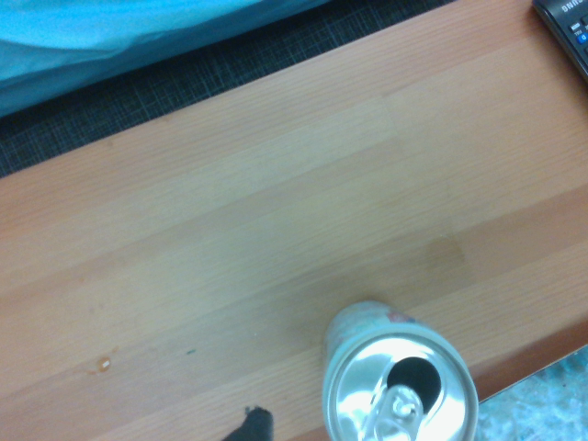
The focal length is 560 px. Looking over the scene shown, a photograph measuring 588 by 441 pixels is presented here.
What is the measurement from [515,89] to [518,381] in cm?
17.6

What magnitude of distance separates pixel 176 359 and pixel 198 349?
0.046 ft

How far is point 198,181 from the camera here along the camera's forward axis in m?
0.344

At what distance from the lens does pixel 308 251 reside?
33.8 cm

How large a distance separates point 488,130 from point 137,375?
0.258m

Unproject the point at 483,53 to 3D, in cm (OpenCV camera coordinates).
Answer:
(11.8, -10.1, 35.2)

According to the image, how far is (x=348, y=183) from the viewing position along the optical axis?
343 millimetres

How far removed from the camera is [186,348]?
33.1 centimetres

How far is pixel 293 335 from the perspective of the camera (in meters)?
0.332

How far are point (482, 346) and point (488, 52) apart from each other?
18.1 centimetres

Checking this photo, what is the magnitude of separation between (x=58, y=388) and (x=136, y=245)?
0.094m

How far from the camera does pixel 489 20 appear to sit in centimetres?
35.4

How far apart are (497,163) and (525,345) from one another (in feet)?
0.362

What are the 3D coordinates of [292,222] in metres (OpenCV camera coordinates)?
(-0.002, 0.005, 0.340)

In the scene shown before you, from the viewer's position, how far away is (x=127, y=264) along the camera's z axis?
0.338 m

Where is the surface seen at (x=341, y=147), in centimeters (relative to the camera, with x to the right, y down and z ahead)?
(2.9, -4.2, 34.5)

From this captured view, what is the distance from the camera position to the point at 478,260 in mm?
336

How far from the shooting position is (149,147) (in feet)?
1.136
